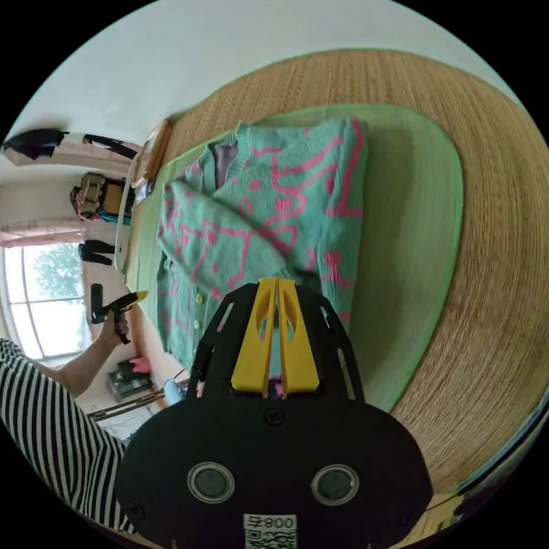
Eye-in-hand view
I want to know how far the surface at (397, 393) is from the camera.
16.9 centimetres.

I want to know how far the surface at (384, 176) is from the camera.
18.6 centimetres.

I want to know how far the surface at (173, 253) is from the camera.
40.6 centimetres.

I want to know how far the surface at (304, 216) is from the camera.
23.1 centimetres.

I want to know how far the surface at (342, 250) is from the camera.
19.8 centimetres.

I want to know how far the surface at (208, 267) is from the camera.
33.5 centimetres.

